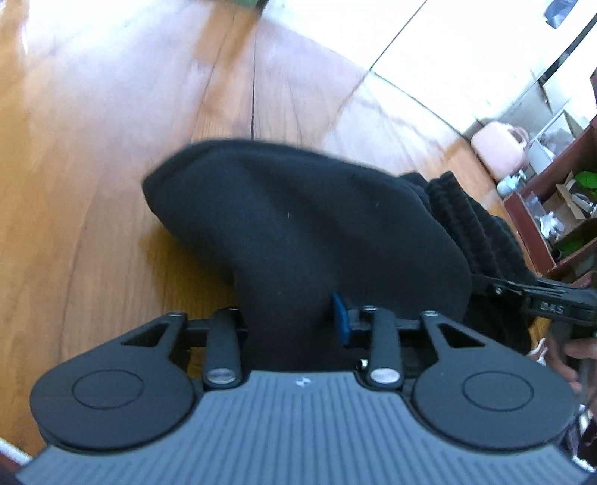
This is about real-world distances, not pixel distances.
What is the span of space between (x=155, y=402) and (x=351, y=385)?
47 millimetres

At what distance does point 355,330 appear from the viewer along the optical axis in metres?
0.104

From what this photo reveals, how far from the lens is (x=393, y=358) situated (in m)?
0.072

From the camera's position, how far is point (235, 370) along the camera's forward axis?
0.067 m

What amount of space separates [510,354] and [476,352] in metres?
0.012

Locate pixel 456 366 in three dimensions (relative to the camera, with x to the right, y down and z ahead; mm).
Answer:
(41, 32, 62)

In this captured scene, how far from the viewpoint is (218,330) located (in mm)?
89

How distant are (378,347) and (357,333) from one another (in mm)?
26

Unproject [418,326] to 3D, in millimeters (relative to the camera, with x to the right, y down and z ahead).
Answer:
(42, 30, 94)

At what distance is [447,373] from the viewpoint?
6.0 cm

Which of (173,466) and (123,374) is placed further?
(123,374)

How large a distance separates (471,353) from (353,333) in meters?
0.047

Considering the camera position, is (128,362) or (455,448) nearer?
(455,448)

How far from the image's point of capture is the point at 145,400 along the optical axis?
1.94 inches

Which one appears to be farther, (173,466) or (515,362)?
(515,362)

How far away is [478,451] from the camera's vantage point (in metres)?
0.036

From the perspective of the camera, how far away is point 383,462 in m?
0.038

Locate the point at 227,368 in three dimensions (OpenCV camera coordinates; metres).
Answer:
(-0.021, 0.033, 0.068)

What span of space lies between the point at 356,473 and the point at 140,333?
79 millimetres

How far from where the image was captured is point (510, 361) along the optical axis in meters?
0.058
